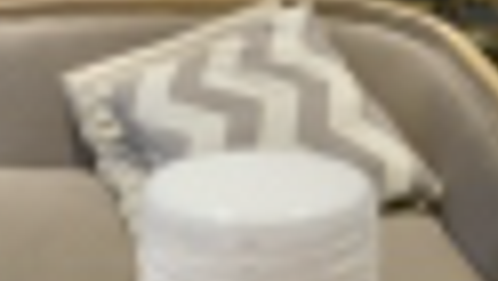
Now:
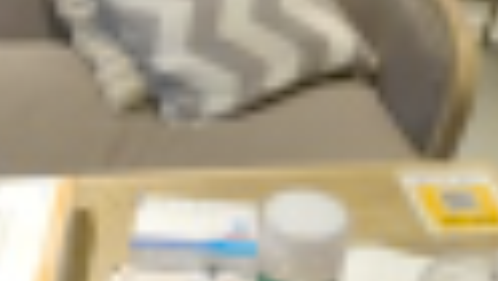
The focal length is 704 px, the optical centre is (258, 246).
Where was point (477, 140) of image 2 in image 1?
out of view
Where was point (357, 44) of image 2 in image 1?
[417, 168]
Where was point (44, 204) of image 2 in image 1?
out of view
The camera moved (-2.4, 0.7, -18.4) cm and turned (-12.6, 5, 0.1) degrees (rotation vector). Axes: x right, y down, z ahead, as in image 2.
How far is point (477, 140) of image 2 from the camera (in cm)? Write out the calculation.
Same point in image 1: out of view, so can't triangulate
Depth by eye: about 233.5 cm
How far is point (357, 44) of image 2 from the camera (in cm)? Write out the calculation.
Same point in image 1: (417, 168)
Lens distortion: too large to triangulate
Depth by eye: about 126.4 cm
